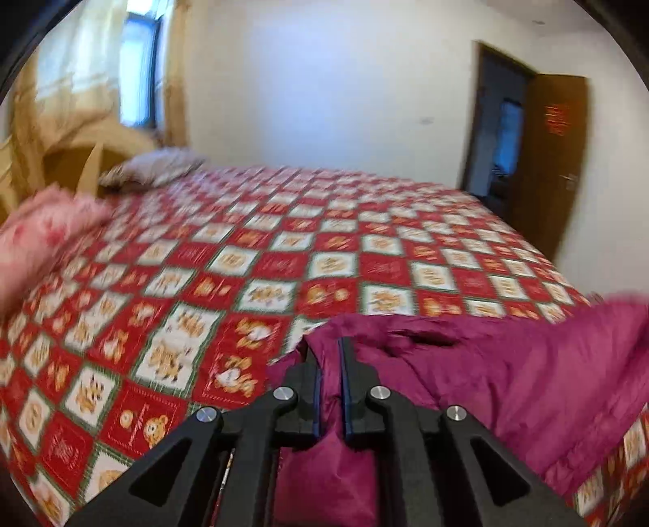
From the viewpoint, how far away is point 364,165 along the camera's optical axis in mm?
1936

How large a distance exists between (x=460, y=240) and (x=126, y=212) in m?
1.08

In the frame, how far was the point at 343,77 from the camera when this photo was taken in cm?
150.3

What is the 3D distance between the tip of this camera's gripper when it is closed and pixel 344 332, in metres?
0.11

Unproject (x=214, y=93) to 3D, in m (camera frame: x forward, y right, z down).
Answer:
(1.480, -0.929, -1.529)

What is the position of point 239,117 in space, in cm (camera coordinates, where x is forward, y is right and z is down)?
(164.9, -71.4, -131.6)

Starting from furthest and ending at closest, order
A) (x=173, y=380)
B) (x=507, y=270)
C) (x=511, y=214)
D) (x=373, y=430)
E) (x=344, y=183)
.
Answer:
(x=511, y=214)
(x=344, y=183)
(x=507, y=270)
(x=173, y=380)
(x=373, y=430)

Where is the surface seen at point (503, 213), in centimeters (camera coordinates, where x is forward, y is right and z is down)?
(216.4, 191.4, -70.4)

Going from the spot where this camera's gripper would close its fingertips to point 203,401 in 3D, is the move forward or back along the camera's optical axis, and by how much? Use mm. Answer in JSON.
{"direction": "forward", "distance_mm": 91}

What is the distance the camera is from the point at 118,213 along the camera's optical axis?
0.65 meters

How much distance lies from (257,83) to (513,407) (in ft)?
7.39

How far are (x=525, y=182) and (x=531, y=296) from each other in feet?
7.26

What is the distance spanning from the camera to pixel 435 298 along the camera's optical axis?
0.38m

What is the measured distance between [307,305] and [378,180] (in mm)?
889

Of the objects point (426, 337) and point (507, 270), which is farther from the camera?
point (507, 270)

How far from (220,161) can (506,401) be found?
2.31 metres

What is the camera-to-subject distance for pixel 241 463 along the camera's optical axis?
0.148 feet

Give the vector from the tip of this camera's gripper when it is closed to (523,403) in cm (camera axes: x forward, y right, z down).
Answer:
(2.0, 17.7, 7.7)

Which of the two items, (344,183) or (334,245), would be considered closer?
(334,245)

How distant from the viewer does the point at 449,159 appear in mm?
1894

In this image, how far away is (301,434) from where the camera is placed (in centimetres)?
6.5

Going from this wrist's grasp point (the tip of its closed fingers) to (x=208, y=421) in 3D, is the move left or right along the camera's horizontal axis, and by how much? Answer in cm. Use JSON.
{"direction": "left", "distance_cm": 3.4}

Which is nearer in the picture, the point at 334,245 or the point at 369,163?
the point at 334,245

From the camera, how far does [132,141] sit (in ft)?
3.21

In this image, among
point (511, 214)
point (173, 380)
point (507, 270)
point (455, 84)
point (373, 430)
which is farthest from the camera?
point (511, 214)

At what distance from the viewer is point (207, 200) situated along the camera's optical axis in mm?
718

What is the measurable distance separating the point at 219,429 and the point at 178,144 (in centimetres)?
194.7
